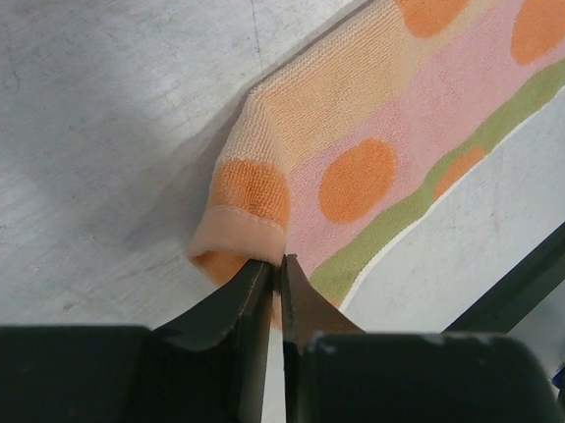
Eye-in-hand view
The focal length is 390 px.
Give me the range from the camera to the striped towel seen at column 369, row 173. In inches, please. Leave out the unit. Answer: 7.7
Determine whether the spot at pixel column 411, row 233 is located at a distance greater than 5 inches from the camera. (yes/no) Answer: Yes
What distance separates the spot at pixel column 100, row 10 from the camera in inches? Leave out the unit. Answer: 4.4
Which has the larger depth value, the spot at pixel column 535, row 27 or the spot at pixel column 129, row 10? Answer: spot at pixel column 535, row 27
